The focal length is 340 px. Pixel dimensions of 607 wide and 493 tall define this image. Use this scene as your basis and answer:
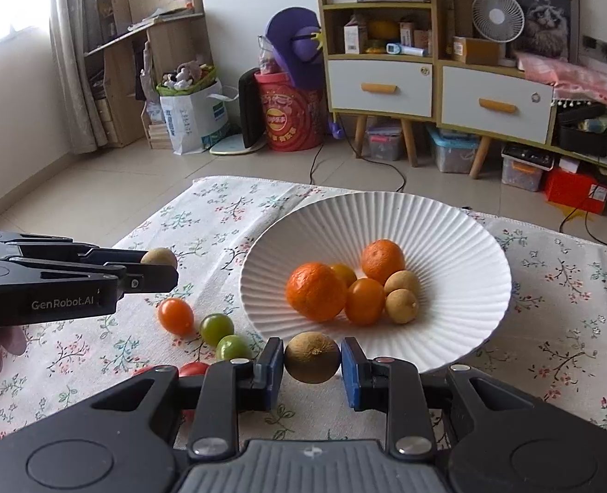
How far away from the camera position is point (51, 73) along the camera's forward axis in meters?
1.576

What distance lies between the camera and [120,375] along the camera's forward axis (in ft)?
0.815

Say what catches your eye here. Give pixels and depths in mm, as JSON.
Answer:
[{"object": "orange tomato", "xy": [176, 316], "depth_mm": 269}, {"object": "white ribbed bowl", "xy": [453, 229], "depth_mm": 290}]

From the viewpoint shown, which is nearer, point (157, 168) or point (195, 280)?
point (195, 280)

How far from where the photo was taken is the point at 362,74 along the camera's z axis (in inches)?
40.99

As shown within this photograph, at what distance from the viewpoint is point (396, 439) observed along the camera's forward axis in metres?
0.056

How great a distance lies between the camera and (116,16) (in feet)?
5.535

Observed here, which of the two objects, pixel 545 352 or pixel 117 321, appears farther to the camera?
pixel 117 321

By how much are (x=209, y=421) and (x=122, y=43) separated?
2.355 metres

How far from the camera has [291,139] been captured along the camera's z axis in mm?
1384

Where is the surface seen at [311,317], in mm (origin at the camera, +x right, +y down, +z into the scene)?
(5, 48, 233)

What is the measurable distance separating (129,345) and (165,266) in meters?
0.126

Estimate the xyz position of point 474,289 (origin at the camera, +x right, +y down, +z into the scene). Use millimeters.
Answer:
(129, 31, 236)

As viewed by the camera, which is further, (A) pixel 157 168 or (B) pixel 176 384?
(A) pixel 157 168

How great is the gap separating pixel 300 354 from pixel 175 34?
185.4 centimetres

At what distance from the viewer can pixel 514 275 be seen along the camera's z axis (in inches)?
11.19

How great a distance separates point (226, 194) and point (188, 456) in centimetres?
44.6

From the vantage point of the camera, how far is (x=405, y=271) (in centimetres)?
26.0
